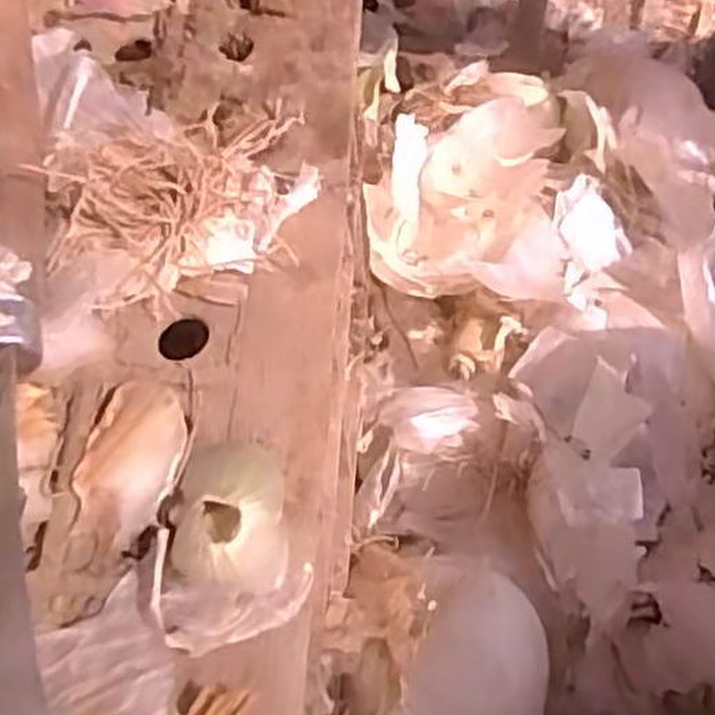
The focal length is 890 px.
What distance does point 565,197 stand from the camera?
1.346 ft

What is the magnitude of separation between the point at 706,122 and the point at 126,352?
15.14 inches

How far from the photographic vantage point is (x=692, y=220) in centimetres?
43.0

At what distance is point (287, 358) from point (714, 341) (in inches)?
9.94

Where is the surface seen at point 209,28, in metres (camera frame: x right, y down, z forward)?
(-0.038, -0.085, 0.230)

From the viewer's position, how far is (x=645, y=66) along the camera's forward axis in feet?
1.591

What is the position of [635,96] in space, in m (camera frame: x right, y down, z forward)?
(0.150, -0.141, 0.478)

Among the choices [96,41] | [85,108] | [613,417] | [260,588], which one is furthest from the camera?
[613,417]

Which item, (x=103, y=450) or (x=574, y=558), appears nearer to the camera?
(x=103, y=450)

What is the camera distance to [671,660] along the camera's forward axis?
0.986 ft

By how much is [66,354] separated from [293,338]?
0.045m

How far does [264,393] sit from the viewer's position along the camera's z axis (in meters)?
0.175

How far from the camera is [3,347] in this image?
0.163 metres

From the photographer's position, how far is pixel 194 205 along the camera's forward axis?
18.2 centimetres

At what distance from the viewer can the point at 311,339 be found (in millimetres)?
180

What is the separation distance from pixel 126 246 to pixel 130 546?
6.0cm

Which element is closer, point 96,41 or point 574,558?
point 96,41

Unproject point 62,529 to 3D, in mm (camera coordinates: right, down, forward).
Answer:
(-54, 31, 162)

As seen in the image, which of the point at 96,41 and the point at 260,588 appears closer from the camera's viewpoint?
the point at 260,588

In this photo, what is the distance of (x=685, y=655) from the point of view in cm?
29.5

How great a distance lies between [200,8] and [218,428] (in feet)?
0.401

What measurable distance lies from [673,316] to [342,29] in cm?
22.6

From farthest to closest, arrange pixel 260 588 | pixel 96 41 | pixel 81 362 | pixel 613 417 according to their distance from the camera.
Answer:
pixel 613 417, pixel 96 41, pixel 81 362, pixel 260 588
